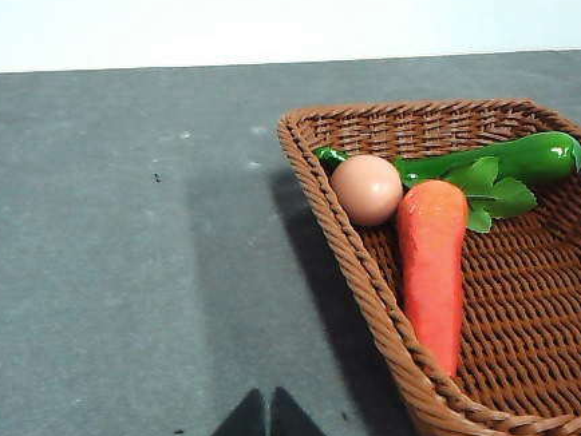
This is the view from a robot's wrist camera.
Q1. Please verify whether the lens is less than 30 inches from the orange carrot located at (435, 260). It may not be in the frame, in which case answer "can't see it".
A1. Yes

Q2. So how far is the point at (44, 207) from the point at (228, 27)?
A2. Roughly 14.4 inches

Q3. Locate a green pepper with one point. It may not be in the frame, in which case answer "can't see it".
A3. (504, 157)

Q4. Give the pixel coordinates of the basket. It may not be in the frame, in which case answer "can't see it".
A4. (410, 363)

Q5. The point at (514, 56) is how far from the camera?
A5. Roughly 30.9 inches

